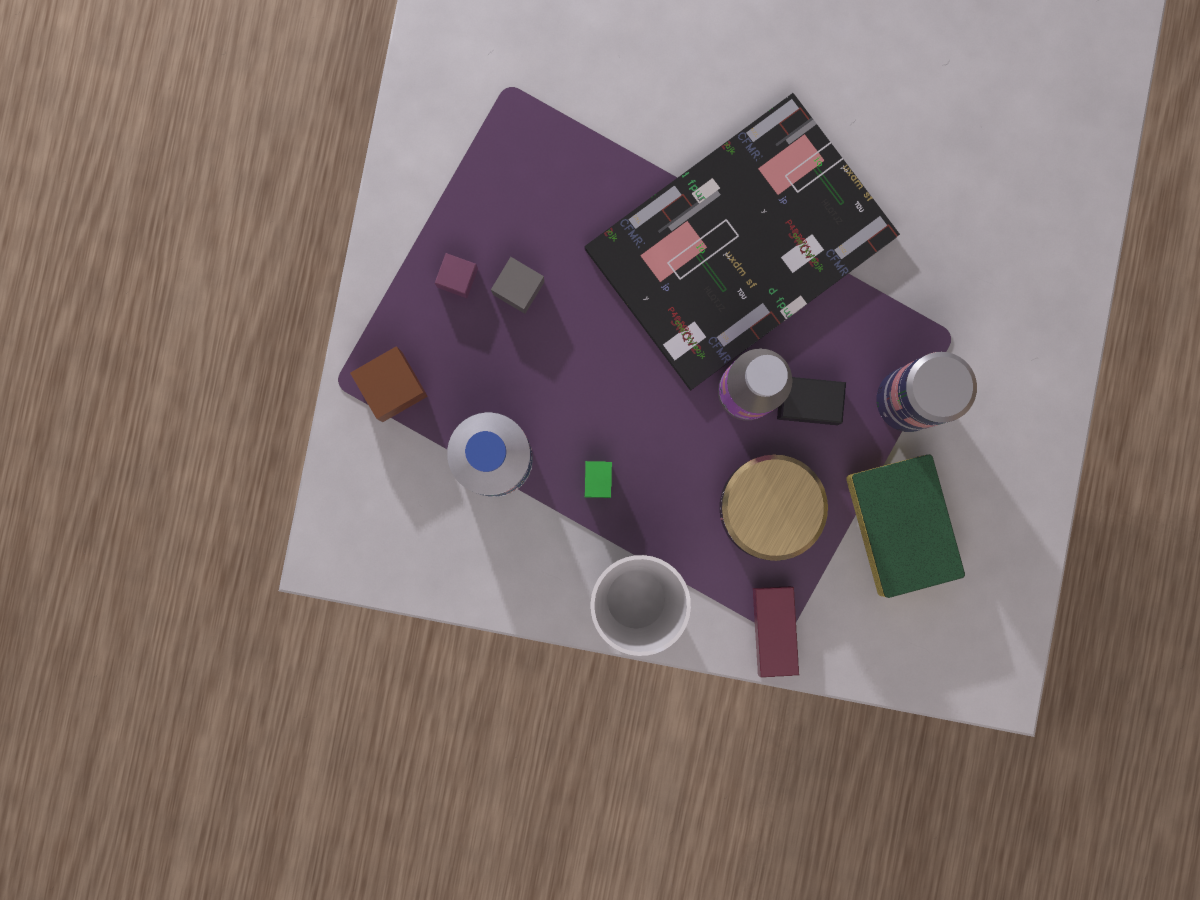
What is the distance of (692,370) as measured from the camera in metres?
1.358

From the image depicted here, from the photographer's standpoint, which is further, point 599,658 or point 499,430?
point 599,658

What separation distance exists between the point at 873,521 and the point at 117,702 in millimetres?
1077

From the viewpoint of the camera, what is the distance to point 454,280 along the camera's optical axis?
134.7cm

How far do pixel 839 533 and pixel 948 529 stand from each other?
89mm

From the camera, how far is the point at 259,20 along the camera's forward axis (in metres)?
2.050

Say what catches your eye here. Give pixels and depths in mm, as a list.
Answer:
- can (773, 507): 1333 mm
- cup (640, 605): 1361 mm

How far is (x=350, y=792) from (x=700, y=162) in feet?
3.246

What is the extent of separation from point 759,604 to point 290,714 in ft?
2.820

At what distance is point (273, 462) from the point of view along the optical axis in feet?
6.645

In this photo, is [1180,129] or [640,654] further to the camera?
[1180,129]

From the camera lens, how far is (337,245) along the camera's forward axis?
2038 mm

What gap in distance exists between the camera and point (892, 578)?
52.39 inches

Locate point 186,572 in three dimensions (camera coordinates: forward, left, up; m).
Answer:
(2.018, 0.500, -0.148)

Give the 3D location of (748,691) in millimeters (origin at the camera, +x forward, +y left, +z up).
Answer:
(2020, -180, -292)

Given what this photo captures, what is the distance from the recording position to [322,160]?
6.702 ft

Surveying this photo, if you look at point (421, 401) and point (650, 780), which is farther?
point (650, 780)

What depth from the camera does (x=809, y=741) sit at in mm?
2018
